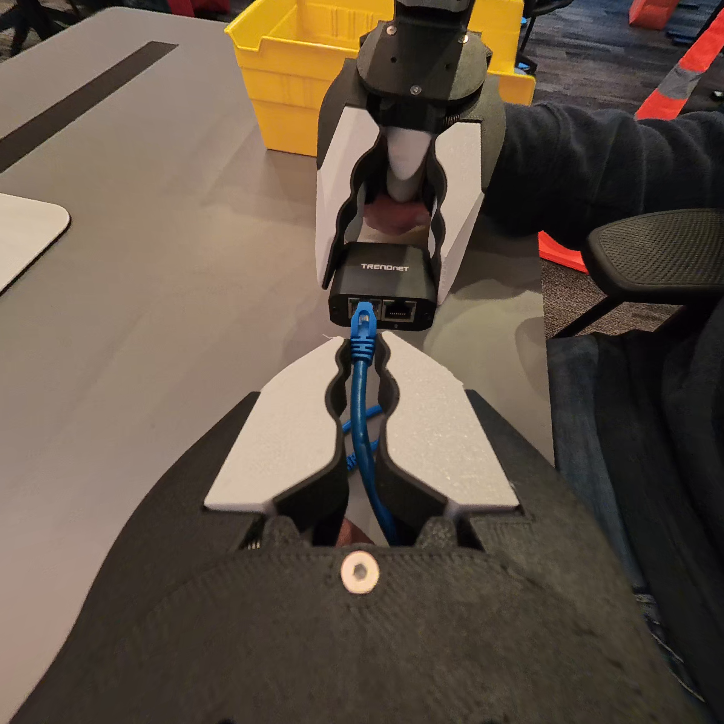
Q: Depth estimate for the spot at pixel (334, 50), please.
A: Maybe 10.5 in.
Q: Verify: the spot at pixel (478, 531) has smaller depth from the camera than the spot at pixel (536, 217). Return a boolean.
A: True
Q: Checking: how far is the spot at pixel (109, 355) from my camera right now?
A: Estimated at 9.1 in.
